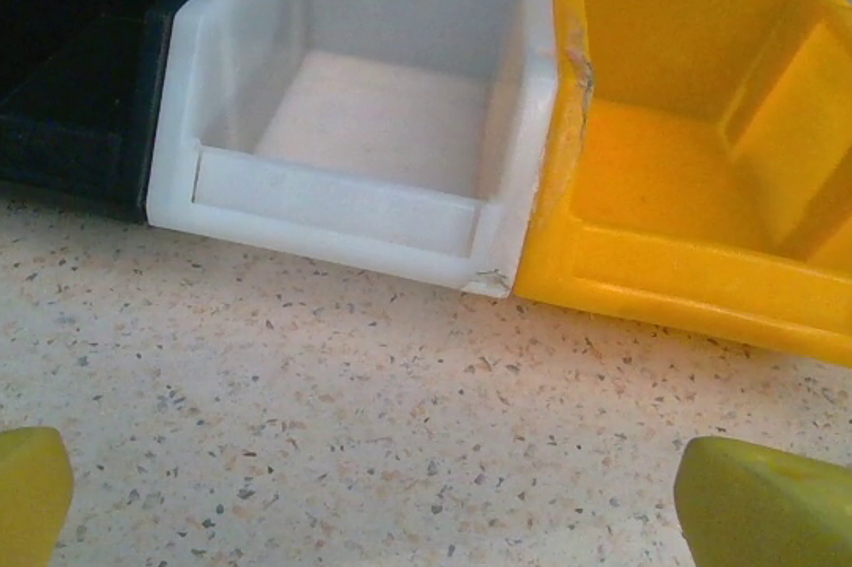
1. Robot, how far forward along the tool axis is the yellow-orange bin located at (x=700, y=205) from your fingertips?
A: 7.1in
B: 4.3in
A
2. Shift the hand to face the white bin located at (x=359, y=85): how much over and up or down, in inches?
0.3in to the left and 0.1in up
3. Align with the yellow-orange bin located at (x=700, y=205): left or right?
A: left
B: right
B
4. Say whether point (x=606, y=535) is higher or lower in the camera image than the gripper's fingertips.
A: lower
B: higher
A
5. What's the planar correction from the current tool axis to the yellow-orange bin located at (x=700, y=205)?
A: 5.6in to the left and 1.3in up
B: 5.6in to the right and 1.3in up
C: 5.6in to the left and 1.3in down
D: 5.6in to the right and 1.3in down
D
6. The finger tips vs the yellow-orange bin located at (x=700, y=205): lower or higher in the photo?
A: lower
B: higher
A
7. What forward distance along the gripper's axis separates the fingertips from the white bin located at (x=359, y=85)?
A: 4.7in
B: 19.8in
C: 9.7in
C
